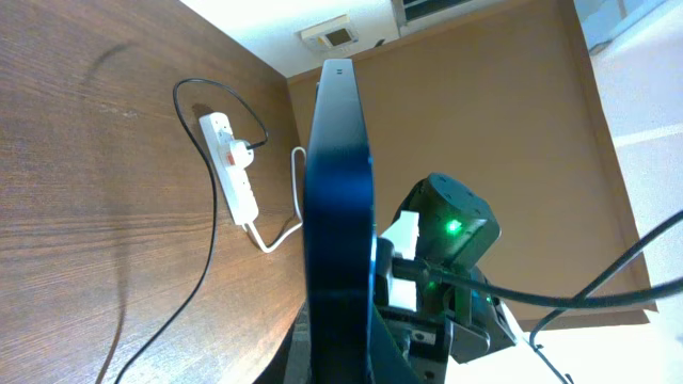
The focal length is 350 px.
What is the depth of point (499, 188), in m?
0.88
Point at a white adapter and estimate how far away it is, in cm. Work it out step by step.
Position in the image: (231, 153)
Endpoints: (218, 112), (253, 219)
Apparent size = √((253 - 218)² + (219 - 112)²) = 113 px
Actual size ≈ 20.6 cm
Distance = focal length × actual size / apparent size = 350 × 20.6 / 113 = 63.8 cm
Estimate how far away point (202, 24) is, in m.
0.68
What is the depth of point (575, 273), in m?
0.83
